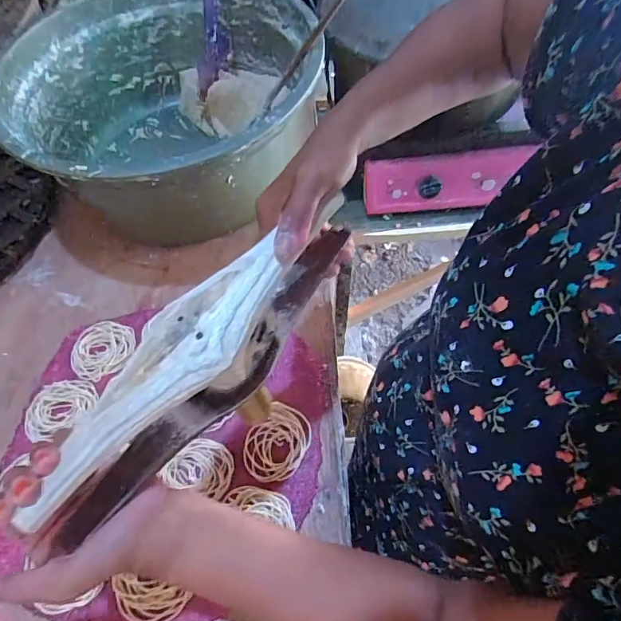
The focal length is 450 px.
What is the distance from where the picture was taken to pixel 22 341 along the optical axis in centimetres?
54.1

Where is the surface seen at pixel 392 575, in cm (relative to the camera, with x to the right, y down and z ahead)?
(5.8, 19.0, 31.5)

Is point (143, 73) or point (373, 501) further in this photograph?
point (143, 73)

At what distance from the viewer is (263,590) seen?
0.944 ft

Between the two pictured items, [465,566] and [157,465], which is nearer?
[157,465]

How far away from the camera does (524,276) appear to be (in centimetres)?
29.6

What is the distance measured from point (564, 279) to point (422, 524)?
0.267 metres

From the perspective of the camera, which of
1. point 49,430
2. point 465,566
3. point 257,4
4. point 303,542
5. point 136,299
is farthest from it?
point 257,4

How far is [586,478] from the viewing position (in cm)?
23.0

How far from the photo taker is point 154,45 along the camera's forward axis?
0.709m

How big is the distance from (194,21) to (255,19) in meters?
0.107

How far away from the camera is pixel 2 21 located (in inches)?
47.84

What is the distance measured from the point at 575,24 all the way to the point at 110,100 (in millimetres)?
674

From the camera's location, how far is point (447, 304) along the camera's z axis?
351mm

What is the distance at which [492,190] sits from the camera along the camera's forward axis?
95.8 centimetres

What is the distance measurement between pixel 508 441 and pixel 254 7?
662 mm

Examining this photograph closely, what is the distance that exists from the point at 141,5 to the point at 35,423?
1.991 ft

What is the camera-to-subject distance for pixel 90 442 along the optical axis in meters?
0.264

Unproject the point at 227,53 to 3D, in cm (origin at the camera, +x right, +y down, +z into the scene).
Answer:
(-12.8, -39.4, 69.1)

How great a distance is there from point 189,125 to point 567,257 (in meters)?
0.653

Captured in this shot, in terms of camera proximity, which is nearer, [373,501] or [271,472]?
[271,472]

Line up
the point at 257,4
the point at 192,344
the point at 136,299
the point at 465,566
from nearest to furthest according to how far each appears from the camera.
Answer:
the point at 192,344, the point at 465,566, the point at 136,299, the point at 257,4

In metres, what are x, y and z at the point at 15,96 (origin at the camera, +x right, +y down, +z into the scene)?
(-0.383, -0.278, 0.577)
